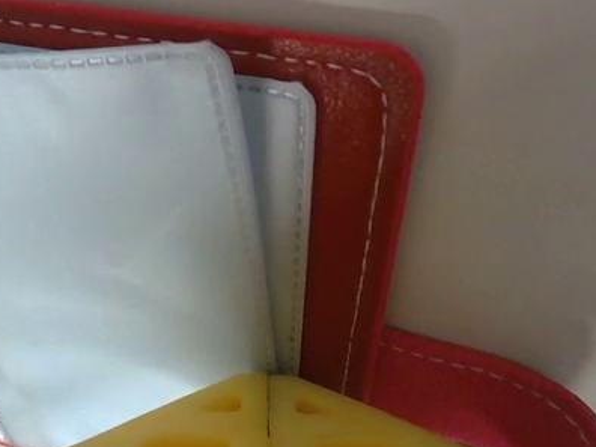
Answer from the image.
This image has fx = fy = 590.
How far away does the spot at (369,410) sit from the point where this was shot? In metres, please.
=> Maybe 0.080 m.
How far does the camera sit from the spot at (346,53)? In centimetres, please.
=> Close to 6.5 cm.
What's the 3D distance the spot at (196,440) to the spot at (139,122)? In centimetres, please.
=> It's about 3.9 cm.
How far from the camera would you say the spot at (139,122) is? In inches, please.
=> Estimated at 2.8 in.
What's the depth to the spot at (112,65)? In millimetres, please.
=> I'd estimate 68 mm.
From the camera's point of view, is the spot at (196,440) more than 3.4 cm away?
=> Yes
